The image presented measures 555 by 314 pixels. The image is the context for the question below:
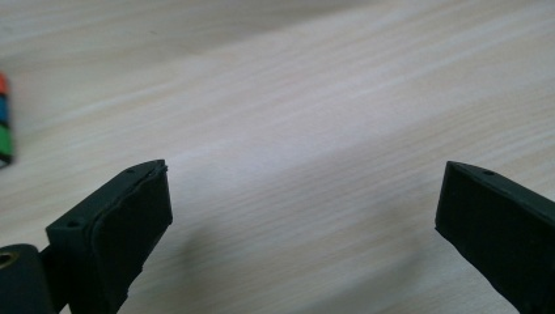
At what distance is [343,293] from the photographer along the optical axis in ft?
0.312

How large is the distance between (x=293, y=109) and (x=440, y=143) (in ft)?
0.212

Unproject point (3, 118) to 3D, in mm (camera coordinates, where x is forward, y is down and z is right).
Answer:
(128, -18, -125)

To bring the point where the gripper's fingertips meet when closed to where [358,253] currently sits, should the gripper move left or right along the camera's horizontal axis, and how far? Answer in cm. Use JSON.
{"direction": "right", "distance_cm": 1.9}

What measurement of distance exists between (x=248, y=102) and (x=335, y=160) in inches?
1.91

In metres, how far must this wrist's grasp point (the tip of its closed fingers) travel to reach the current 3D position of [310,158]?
0.009

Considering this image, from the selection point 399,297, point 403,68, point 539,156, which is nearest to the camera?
point 399,297

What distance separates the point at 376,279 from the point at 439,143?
0.063 metres

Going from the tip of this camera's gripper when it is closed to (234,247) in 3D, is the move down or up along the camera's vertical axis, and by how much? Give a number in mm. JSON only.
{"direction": "down", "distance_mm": 25}

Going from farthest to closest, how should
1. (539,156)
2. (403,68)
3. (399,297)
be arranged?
(403,68) → (539,156) → (399,297)

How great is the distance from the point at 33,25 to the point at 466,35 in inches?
9.50

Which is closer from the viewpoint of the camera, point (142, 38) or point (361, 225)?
point (361, 225)

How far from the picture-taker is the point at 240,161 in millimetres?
119

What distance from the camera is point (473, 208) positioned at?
0.076 meters

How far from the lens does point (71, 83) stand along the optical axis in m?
0.142

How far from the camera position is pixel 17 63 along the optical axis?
0.489ft

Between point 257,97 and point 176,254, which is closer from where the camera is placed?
point 176,254

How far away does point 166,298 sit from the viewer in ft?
0.315

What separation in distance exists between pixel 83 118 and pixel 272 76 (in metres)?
0.091

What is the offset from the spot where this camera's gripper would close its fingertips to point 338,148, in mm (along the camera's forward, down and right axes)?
(7, -11, 16)

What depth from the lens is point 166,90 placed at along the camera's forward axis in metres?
0.137

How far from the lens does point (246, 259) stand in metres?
0.101

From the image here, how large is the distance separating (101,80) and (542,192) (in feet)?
0.657

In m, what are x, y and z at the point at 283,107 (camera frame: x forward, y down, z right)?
(0.130, -0.023, 0.003)

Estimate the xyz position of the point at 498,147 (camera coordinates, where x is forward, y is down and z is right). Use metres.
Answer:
(0.118, -0.004, 0.093)

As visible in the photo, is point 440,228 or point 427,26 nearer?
point 440,228

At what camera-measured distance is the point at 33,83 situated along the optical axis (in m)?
0.143
